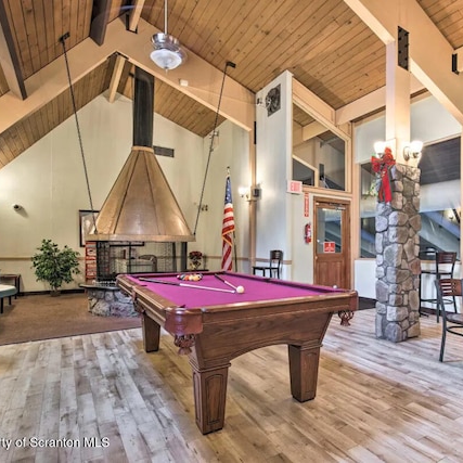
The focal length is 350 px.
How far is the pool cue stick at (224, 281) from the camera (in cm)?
349.8
